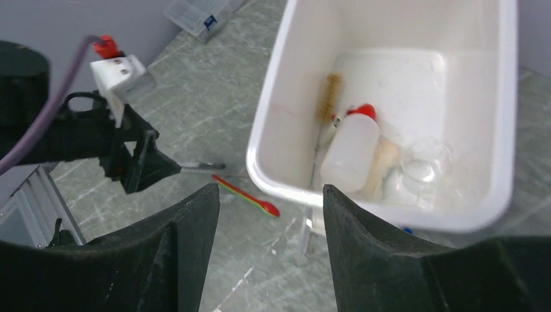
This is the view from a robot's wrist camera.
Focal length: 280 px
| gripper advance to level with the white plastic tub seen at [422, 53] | 343 millimeters |
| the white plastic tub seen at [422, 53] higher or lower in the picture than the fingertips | higher |
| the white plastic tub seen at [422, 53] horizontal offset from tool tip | right 237 millimeters |
